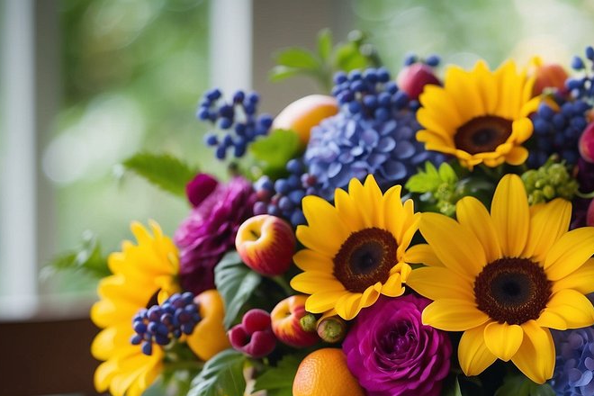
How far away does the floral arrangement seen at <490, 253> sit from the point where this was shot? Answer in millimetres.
1166
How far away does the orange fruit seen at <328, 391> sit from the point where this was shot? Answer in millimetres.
1146
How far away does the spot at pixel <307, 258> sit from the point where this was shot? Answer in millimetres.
1174
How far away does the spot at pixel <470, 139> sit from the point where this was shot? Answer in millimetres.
1204
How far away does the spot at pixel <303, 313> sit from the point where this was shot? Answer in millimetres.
1169
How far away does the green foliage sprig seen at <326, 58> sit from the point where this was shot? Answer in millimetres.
1379
